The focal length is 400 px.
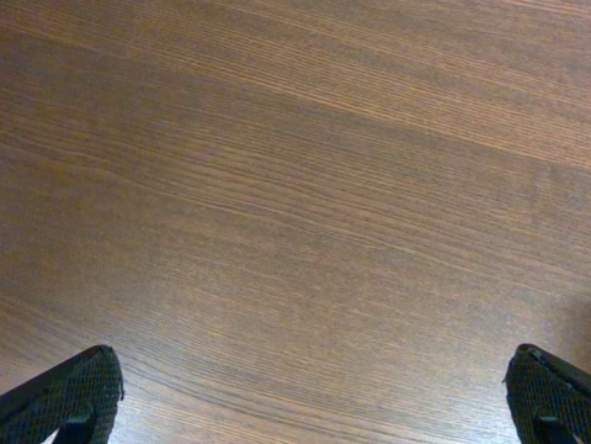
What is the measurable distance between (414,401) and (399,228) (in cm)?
14.4

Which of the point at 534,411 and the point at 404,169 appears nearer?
the point at 534,411

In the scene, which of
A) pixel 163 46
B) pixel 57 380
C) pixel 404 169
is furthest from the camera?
pixel 163 46

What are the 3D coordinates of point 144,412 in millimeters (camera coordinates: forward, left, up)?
(349, 129, -163)

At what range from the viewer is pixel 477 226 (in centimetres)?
31.9

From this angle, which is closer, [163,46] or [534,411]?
[534,411]

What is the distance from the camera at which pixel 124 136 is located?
0.351m

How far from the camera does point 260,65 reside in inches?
13.31

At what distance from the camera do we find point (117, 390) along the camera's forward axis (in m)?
0.098

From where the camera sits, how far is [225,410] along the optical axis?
1.120 ft

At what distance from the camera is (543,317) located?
1.026 feet

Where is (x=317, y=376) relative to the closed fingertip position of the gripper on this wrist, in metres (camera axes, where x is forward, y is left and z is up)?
(0.238, -0.013, -0.095)

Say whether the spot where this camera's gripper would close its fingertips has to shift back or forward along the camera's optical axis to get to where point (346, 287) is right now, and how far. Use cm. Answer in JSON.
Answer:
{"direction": "forward", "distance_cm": 23.5}

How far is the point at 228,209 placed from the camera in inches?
13.42

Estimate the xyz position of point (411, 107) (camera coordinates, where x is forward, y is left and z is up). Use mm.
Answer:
(325, -96, 94)

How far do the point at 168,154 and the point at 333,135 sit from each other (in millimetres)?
141

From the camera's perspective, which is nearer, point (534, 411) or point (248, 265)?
point (534, 411)

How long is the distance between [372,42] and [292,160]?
4.67 inches

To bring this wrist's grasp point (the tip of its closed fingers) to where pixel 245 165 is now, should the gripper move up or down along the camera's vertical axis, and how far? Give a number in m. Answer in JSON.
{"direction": "up", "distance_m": 0.081}

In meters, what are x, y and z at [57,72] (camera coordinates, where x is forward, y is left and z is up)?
(0.357, 0.206, 0.130)

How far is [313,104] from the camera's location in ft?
1.093

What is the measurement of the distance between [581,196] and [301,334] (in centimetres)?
25.7

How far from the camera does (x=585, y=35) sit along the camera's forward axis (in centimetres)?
31.0

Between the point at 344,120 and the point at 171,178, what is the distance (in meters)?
0.153

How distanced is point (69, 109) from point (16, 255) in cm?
13.6

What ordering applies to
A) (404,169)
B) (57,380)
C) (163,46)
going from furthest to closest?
(163,46) → (404,169) → (57,380)

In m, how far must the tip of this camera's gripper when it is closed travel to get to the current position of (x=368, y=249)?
0.240
